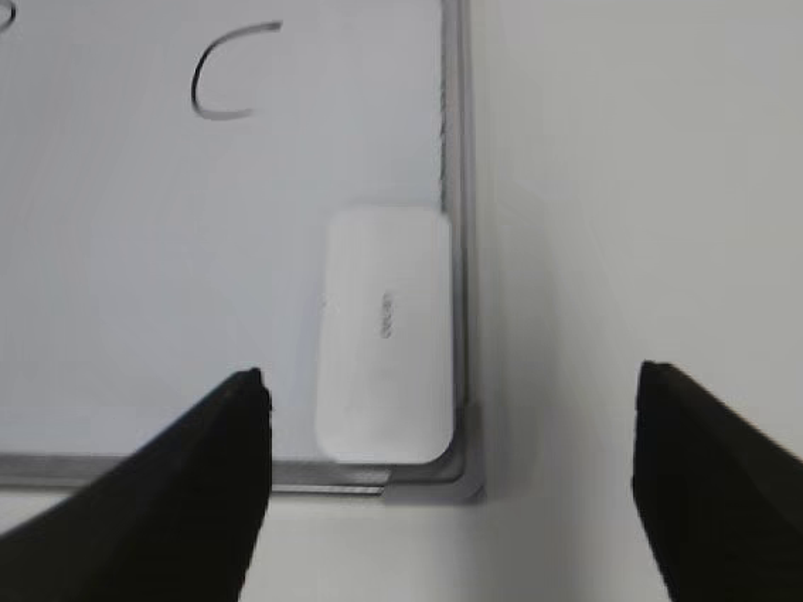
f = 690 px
Operator question: is the eraser at (385, 333) on the right of the gripper? Yes or no?

No.

Along the line the hand is pointing, how far ahead of the fingertips does the eraser at (385, 333) lie?

7.5 inches.

